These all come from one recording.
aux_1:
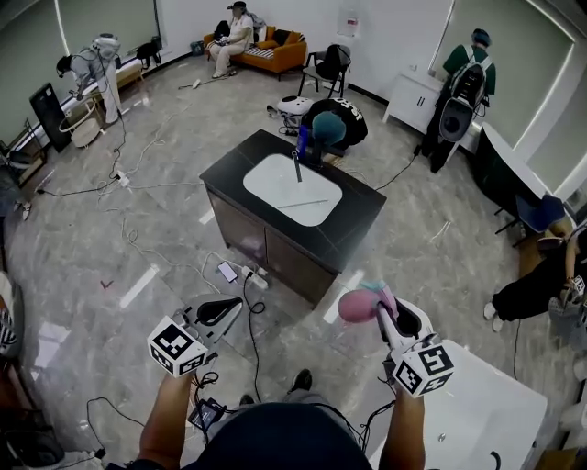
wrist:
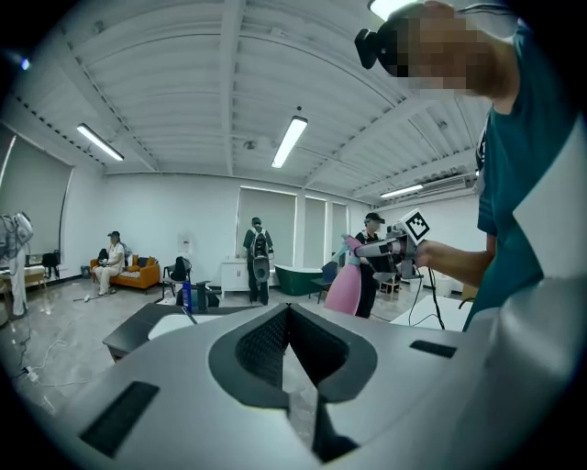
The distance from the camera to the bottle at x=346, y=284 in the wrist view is 0.30 meters.
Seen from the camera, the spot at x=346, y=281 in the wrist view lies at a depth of 0.30 meters.
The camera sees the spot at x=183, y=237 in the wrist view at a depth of 2.78 meters.
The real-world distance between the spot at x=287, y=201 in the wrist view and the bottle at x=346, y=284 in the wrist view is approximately 3.83 meters.
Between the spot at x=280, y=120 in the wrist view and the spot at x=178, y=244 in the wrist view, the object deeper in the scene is the spot at x=178, y=244 in the wrist view.
